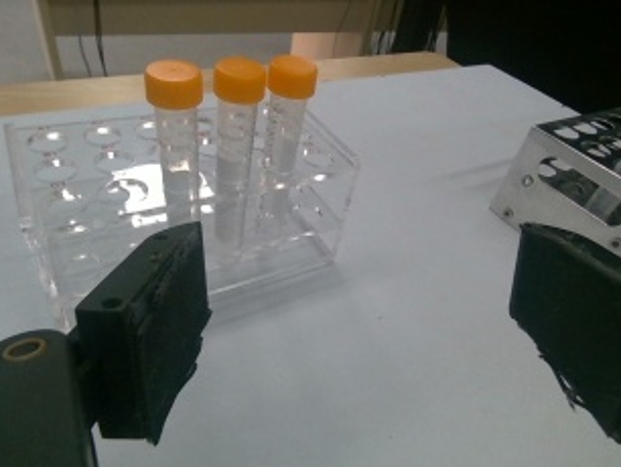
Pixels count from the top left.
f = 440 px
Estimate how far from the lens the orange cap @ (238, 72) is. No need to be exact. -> 17 cm
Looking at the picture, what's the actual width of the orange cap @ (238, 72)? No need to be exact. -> 2 cm
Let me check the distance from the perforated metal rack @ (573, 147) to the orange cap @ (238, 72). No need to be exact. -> 23 cm
